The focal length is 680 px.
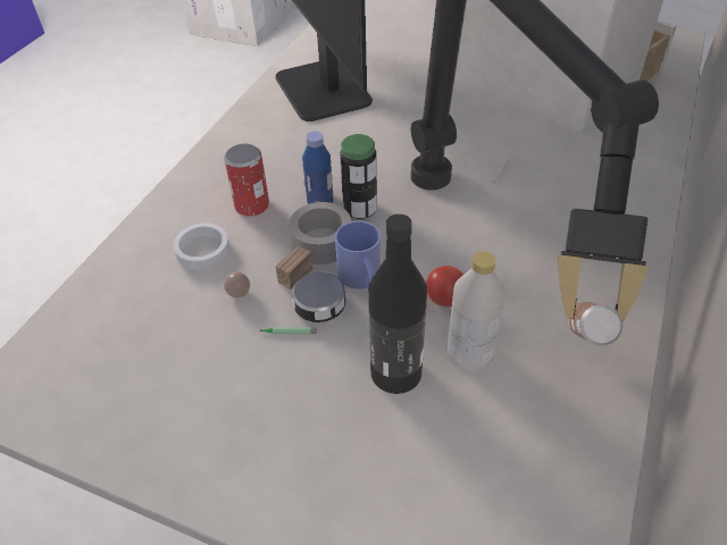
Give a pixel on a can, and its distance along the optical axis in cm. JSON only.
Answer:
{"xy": [596, 323], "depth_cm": 87.9}

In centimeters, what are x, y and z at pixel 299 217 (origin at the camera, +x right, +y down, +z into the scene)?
(-11.2, -9.6, 118.1)

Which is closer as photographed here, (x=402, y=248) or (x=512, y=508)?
(x=402, y=248)

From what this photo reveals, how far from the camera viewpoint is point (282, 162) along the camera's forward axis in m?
1.37

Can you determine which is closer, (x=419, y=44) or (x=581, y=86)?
(x=581, y=86)

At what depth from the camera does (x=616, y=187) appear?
0.92 meters

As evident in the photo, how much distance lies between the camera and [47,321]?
109.4 centimetres

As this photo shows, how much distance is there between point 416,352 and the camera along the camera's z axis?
929 millimetres

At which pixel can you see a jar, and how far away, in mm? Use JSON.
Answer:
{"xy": [359, 175], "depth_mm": 1164}

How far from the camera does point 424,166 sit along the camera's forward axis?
1.28 m

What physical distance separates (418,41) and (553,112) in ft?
1.44

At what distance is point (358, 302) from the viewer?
1.11 meters

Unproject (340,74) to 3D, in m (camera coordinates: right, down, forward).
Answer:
(-0.054, -0.460, 1.575)

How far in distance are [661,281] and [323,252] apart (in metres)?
0.56

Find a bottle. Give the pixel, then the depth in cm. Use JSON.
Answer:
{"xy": [317, 169], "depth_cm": 120.1}

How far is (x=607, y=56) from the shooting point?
129.7 cm

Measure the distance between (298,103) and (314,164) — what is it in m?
0.36

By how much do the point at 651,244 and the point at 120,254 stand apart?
927 mm

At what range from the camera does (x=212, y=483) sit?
89.6 cm

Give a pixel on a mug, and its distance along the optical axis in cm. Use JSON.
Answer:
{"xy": [358, 262], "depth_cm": 108.2}

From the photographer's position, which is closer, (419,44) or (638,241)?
(638,241)
